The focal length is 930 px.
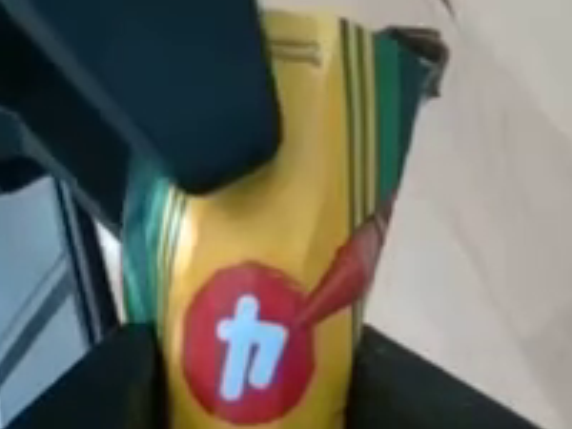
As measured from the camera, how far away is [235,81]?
3.44 inches

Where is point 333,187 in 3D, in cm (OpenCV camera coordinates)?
(0.4, -0.3, 9.0)

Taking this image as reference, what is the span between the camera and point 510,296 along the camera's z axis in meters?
0.294

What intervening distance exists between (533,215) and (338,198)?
214mm

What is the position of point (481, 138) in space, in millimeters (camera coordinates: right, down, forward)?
(63, -25, 315)

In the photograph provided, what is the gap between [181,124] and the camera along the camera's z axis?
86 millimetres

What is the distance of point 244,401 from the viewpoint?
0.291ft

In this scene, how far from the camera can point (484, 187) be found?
310 millimetres

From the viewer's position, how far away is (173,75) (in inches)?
3.39

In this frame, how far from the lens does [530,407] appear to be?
28.1 centimetres

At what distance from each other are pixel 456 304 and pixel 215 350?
0.751ft

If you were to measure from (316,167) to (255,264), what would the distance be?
0.036 ft

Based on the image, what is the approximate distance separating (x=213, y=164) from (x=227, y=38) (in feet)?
0.039

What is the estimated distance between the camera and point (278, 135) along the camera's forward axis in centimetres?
8.9

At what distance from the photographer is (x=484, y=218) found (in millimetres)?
307

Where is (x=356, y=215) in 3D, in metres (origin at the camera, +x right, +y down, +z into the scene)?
(0.006, 0.000, 0.092)
